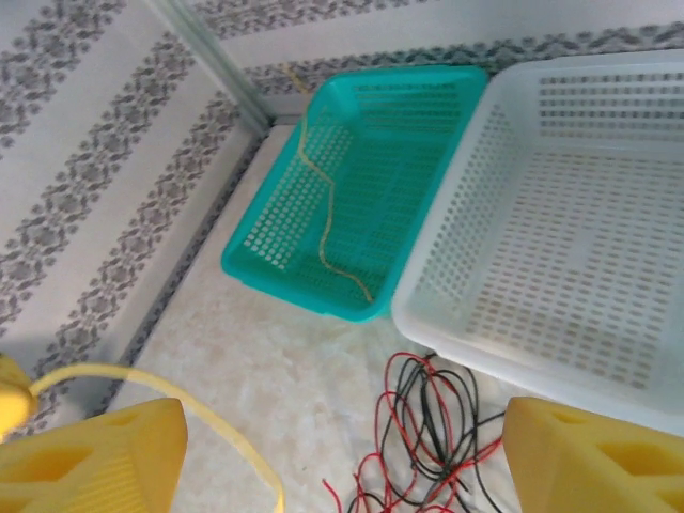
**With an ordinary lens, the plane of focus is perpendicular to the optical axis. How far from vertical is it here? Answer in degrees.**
49

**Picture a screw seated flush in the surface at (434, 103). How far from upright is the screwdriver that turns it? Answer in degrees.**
78

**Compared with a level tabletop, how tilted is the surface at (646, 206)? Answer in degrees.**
1

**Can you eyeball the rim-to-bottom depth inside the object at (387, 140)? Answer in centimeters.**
10.1

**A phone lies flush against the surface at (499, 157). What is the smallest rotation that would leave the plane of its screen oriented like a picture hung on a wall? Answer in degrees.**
14

